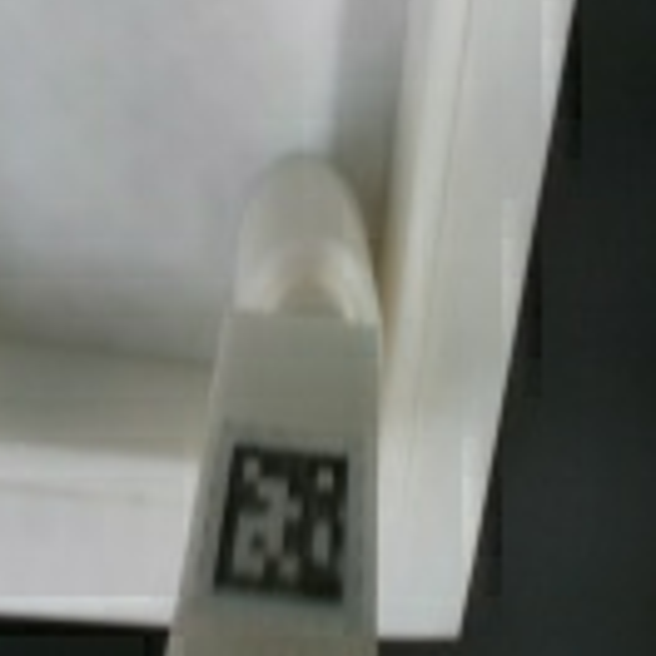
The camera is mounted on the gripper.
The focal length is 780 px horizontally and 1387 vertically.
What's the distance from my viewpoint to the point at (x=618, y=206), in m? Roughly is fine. Approx. 0.20 m.
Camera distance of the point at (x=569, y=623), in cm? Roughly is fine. Approx. 24 cm.
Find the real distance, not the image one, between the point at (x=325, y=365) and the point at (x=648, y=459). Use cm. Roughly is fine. Approx. 12 cm.
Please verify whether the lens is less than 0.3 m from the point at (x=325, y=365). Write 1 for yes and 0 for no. 1
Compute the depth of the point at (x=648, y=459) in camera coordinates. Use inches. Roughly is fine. Approx. 9 in.
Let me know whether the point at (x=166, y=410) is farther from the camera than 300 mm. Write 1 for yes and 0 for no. 0
